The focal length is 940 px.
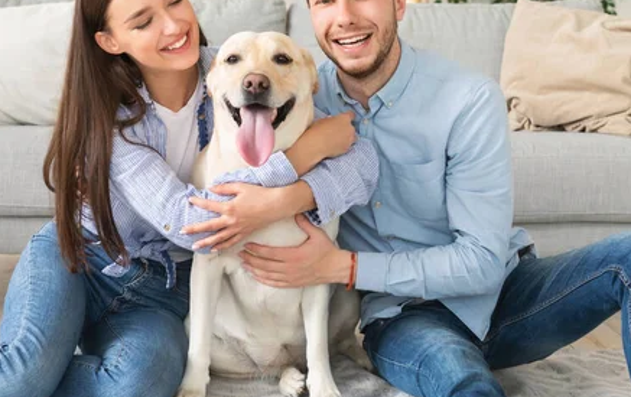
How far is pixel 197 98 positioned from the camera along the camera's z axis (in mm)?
1867

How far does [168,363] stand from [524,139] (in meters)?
1.43

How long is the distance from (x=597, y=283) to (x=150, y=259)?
33.7 inches

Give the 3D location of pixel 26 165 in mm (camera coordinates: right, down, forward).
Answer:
(-790, -91, 2562)

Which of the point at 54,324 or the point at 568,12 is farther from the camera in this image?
the point at 568,12

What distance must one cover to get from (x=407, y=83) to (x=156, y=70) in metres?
0.49

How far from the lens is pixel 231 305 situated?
1.84 metres

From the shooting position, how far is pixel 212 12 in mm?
3142

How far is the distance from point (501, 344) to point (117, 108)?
0.87 metres

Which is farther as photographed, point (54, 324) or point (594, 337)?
point (594, 337)

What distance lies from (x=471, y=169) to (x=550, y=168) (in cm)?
99

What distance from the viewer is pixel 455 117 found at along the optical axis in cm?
177

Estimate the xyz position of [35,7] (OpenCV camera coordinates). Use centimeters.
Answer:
(-90, -61, 299)

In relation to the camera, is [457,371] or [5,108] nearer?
[457,371]

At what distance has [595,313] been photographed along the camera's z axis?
1683 millimetres

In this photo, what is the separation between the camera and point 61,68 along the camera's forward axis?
2.87 m

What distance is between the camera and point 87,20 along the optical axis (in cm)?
181

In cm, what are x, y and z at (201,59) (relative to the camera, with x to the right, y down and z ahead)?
(-23, -28, 191)

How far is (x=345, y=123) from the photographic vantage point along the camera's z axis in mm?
1780

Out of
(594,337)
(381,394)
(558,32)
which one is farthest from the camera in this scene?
(558,32)

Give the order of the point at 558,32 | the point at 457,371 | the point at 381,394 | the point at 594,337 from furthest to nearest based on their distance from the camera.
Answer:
the point at 558,32, the point at 594,337, the point at 381,394, the point at 457,371

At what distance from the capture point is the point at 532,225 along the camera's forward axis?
2.72 metres

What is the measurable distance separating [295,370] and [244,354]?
11 centimetres
